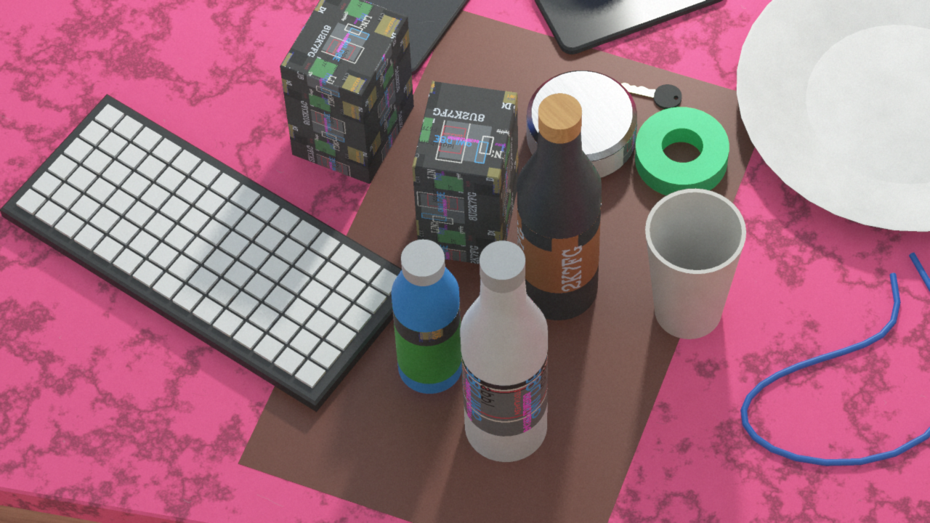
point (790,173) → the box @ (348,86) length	35 centimeters
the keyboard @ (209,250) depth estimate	202 centimeters
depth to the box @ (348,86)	197 centimeters
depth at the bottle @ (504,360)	182 centimeters
